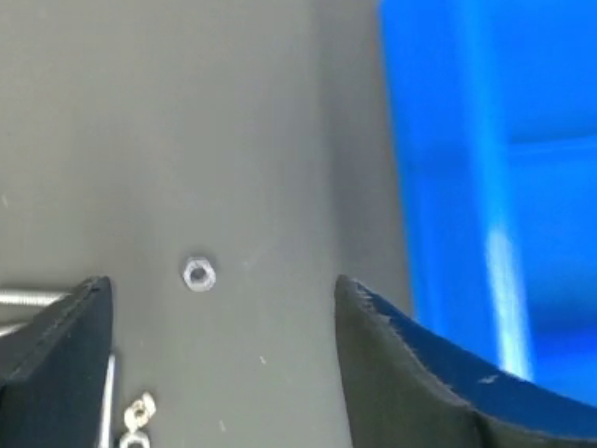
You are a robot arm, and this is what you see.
<question>Left of the end effector or right of it, where's the blue tray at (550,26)?
[A] left [B] right</question>
<answer>[B]</answer>
